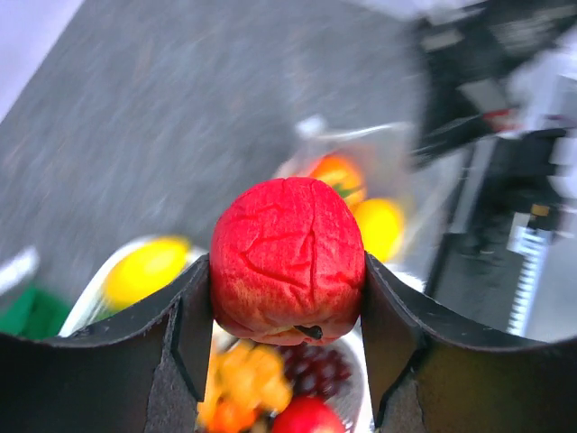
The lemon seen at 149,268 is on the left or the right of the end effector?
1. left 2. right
1. left
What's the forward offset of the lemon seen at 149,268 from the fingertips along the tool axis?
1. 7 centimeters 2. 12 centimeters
2. 12 centimeters
